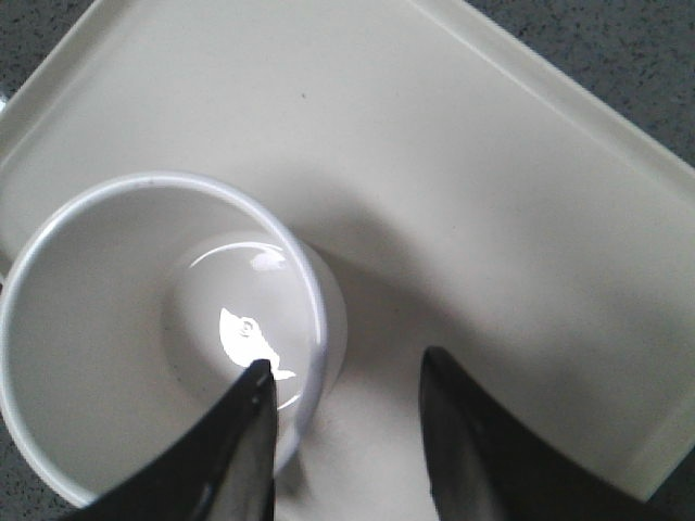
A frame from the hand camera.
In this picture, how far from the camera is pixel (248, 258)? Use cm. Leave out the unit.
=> 22.1
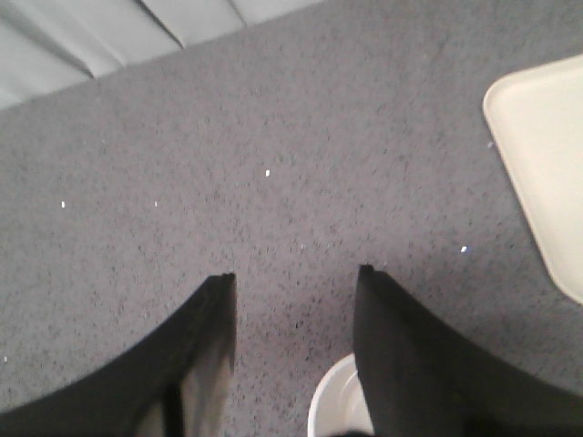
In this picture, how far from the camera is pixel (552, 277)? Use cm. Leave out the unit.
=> 34.2
